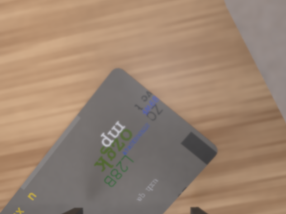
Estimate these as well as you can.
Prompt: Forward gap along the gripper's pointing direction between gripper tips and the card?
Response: 5 mm.

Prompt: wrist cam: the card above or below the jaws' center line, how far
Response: Up: 19 mm.

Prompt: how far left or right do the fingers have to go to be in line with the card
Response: Left: 9 mm.

